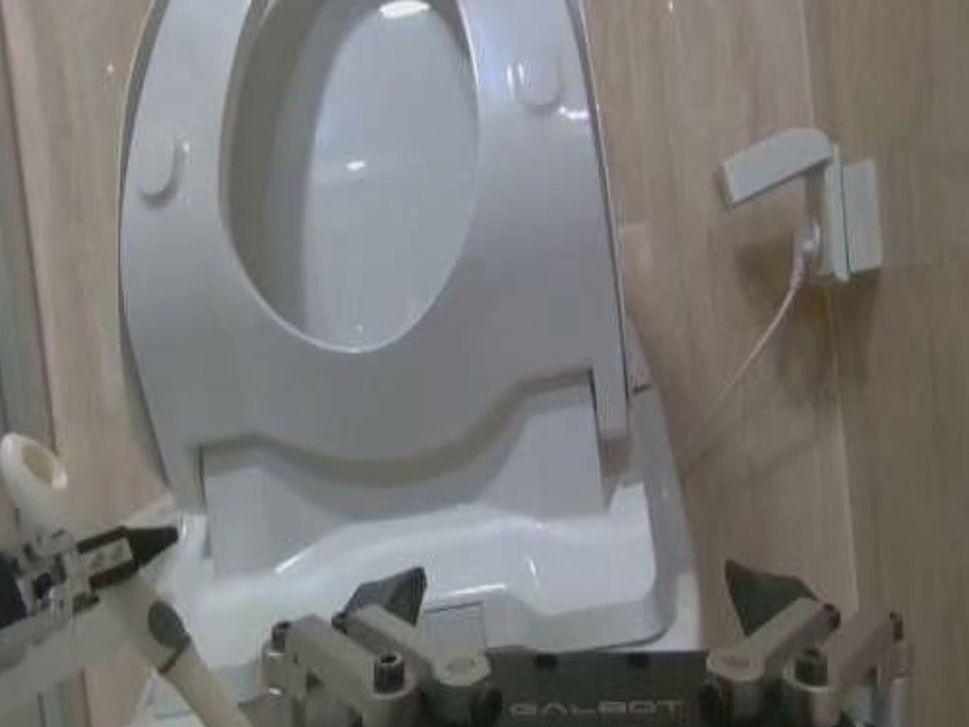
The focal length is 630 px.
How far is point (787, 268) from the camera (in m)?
0.787
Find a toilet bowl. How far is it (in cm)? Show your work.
Location: (386, 373)
Edges: (125, 323), (616, 262)
Size in the image = √((616 - 125)² + (323 - 262)²) = 495 px
Actual size ≈ 37.0 cm
Depth = focal length · actual size / size in the image = 630 · 37.0 / 495 = 47.1 cm
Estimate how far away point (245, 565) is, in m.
0.504
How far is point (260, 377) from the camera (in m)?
0.476
